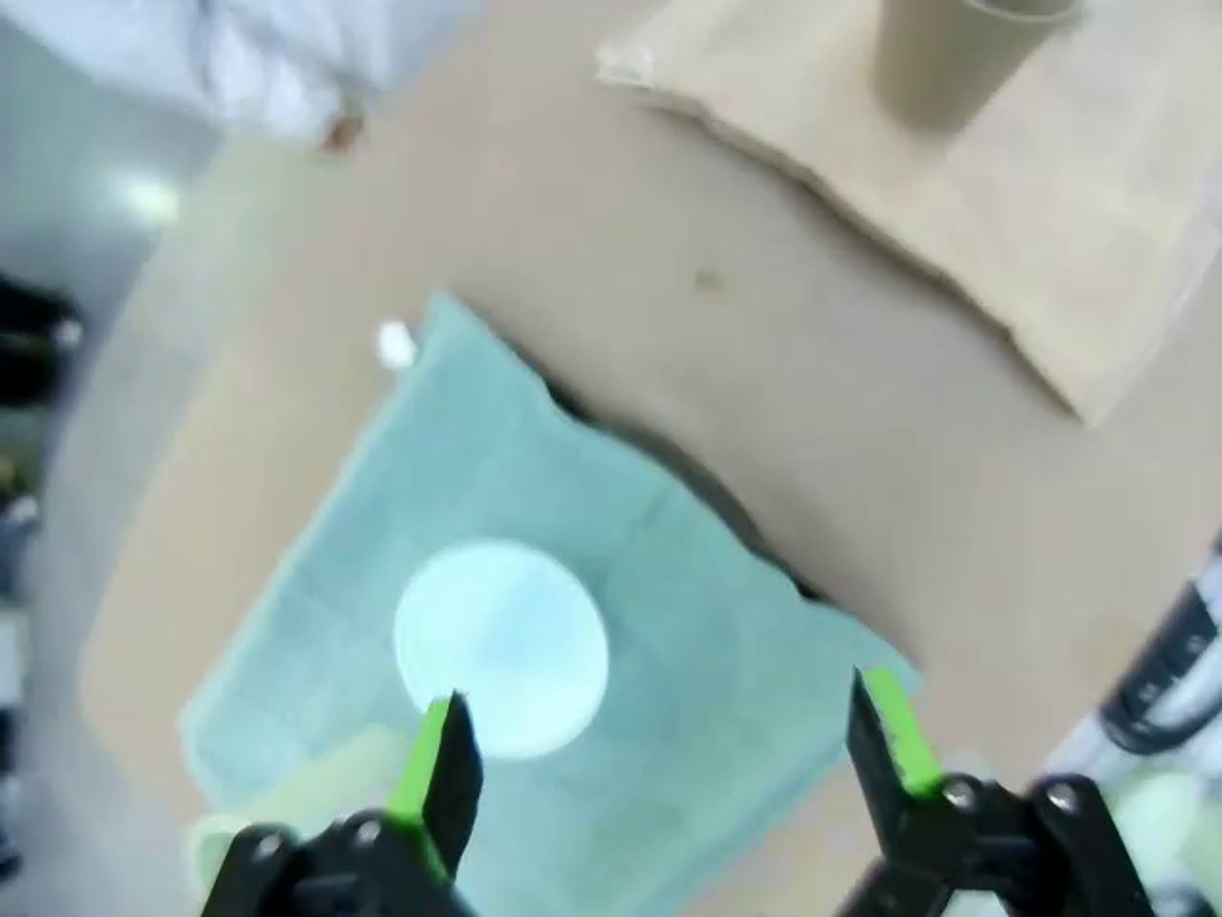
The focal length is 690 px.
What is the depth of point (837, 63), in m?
0.33
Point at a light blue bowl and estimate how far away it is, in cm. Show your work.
Pixel: (499, 644)
Edge pixels: (411, 580), (596, 712)
Apparent size = sqrt((596 - 411)^2 + (712 - 580)^2) = 227 px
Real size: about 11.7 cm
Distance = focal length * real size / apparent size = 690 * 11.7 / 227 = 35.6 cm
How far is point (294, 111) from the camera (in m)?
0.37
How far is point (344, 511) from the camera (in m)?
0.38
